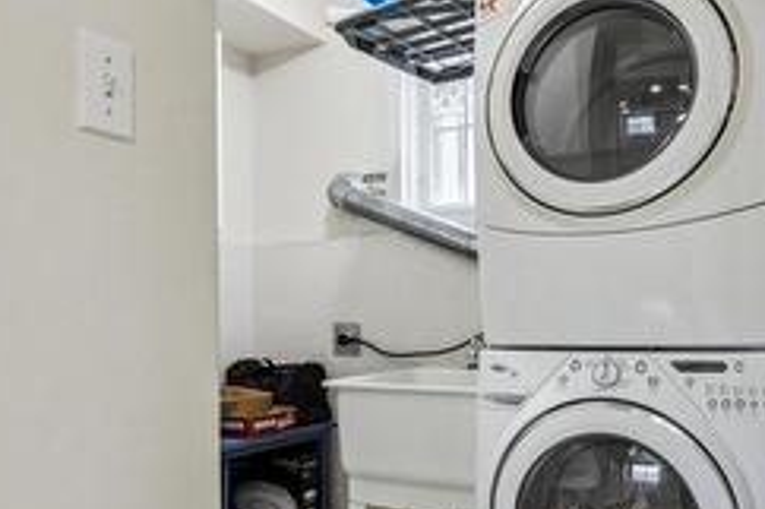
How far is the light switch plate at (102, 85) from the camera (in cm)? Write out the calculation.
Edge pixels: (106, 34), (106, 137)
Physical span: about 11.5 cm
Span in pixels = 137 - 34 = 103 px
Focal length: about 670 px
Distance from the camera = focal length * physical span / span in pixels = 670 * 11.5 / 103 = 74.8 cm
